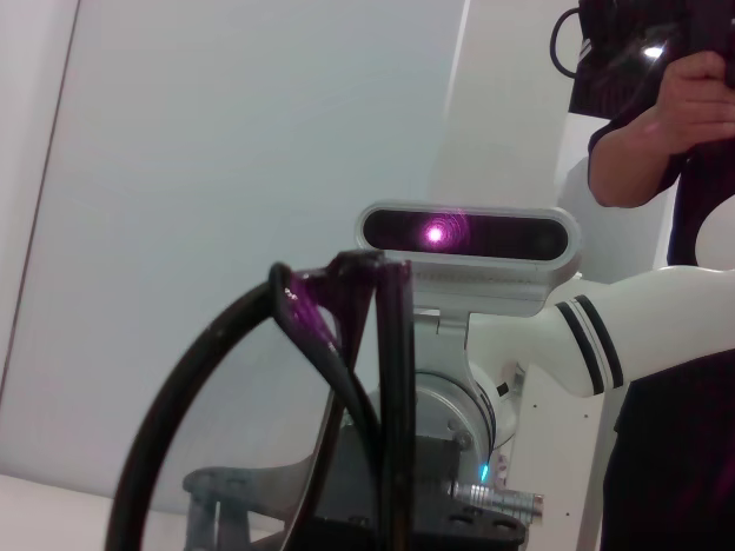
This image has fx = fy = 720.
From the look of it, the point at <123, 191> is 71.6 centimeters from the camera.
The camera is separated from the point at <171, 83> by 71.9 centimeters.
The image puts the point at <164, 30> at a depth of 72.0 centimeters.
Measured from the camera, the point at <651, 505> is 91.5 centimeters away.
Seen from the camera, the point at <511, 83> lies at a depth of 184.2 centimeters.
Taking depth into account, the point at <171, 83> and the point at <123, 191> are 11.9 centimeters apart.
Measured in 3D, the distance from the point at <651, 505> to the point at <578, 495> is 90.1 centimeters.
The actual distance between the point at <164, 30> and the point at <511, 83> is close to 128.2 centimeters.
